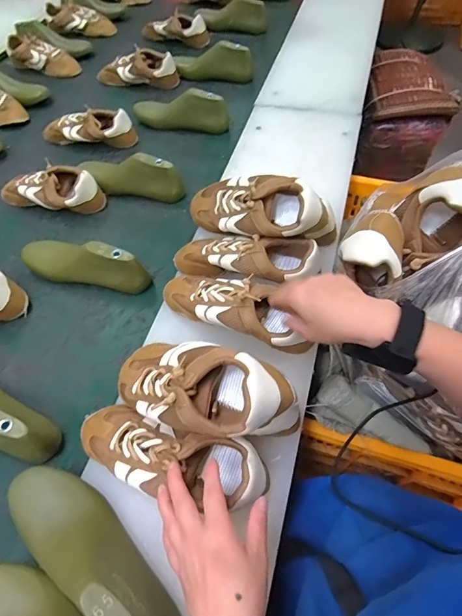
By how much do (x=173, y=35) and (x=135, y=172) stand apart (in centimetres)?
68.5

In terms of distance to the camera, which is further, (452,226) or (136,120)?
(136,120)

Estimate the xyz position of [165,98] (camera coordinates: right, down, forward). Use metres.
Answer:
(-0.182, -0.584, 1.057)

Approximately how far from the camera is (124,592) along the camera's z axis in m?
0.341

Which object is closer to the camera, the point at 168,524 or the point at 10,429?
the point at 168,524

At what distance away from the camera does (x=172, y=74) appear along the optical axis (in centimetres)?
101.4

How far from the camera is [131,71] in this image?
3.329 feet

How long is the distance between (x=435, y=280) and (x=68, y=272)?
0.558 meters

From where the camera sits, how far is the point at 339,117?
0.816 m

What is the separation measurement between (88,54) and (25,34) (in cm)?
17.5

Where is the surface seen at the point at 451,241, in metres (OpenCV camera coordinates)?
(0.262, -0.078, 0.451)

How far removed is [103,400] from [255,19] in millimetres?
1224

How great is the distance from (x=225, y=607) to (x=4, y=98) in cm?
117.1

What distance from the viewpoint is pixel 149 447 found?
16.59 inches

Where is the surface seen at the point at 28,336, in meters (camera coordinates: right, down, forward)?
(-0.337, 0.047, 0.633)

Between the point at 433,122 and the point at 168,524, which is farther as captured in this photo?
the point at 433,122

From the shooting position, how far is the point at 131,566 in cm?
37.7

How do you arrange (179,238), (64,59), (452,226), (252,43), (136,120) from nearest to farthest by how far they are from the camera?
(452,226)
(179,238)
(136,120)
(64,59)
(252,43)

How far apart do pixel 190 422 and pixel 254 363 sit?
87mm

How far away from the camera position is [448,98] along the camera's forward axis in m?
1.148

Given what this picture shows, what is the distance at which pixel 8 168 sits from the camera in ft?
2.908

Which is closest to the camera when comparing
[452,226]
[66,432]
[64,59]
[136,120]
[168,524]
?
[168,524]

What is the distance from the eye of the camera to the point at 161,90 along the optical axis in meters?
1.039
